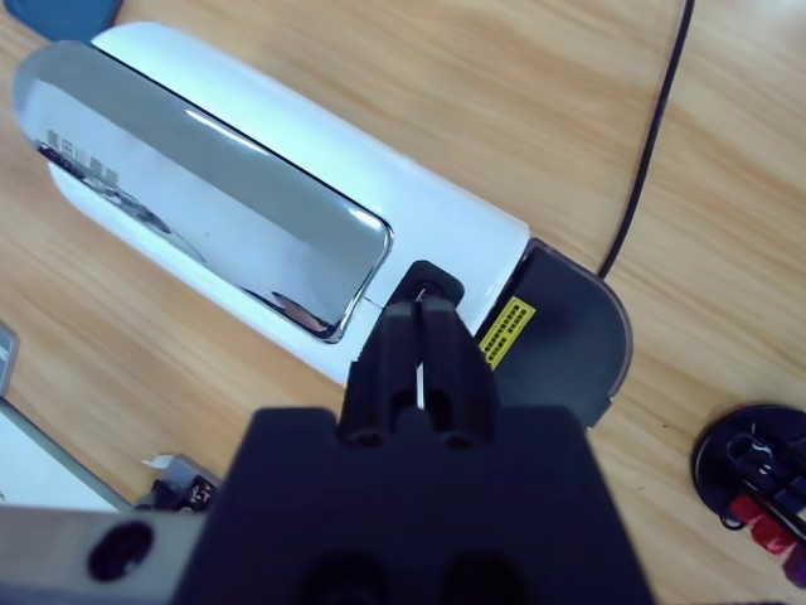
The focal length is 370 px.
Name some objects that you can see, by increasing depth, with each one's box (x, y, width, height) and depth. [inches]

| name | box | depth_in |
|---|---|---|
| white laminator machine | [13, 23, 618, 402] | 5.1 |
| small gray box | [0, 323, 19, 74] | 17.4 |

